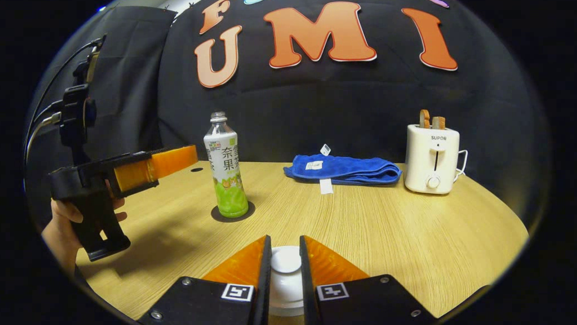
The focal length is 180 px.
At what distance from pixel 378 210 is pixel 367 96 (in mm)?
384

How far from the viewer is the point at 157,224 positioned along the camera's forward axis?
27.0cm

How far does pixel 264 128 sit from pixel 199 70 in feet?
1.565

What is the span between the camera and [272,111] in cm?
61.6

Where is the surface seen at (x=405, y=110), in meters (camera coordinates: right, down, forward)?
(0.360, -0.179, 0.436)

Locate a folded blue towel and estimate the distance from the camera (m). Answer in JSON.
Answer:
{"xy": [343, 170], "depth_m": 0.461}

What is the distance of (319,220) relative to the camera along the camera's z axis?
0.291m

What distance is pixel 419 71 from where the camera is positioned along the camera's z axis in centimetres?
35.9

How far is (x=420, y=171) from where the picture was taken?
0.994ft

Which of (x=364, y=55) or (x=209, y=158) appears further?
(x=364, y=55)

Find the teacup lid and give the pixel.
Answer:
(285, 261)

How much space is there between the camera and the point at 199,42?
23.86 inches

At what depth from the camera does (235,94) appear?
0.634 m

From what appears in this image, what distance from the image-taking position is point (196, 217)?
305 millimetres

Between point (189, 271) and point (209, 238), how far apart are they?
84 mm

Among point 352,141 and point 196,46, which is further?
point 196,46

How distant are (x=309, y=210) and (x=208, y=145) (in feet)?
0.748

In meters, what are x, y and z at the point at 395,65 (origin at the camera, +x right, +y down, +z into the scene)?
(0.328, -0.332, 0.389)

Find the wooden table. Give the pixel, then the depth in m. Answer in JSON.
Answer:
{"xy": [381, 235], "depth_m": 0.222}

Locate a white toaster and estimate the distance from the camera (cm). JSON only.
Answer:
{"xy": [432, 160], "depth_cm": 27.7}
